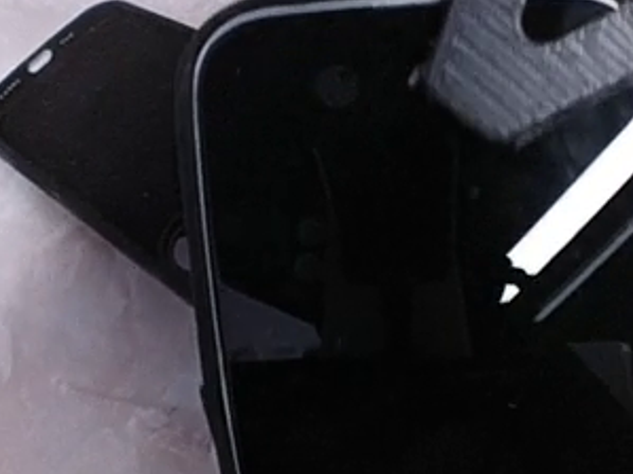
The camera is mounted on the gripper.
### How far is pixel column 312, row 269 away from the phone at column 441, row 411 in centimetres?
Estimated: 3.0 centimeters.

### Is it the case that pixel column 151, row 248 lies farther from the camera than pixel column 564, row 278? (Y/N)
Y

### How far is the phone at column 441, row 411 from me, looking through this camera in centimetres?
Estimated at 11.3 centimeters.

### Tell me the distance from the viewpoint to pixel column 496, row 373. In centimetres, please.
Around 11.2 centimeters.

### I want to know how far pixel column 519, row 420 is from the camera. In centimetres, please.
Pixel column 519, row 420 sits about 11.2 centimeters away.

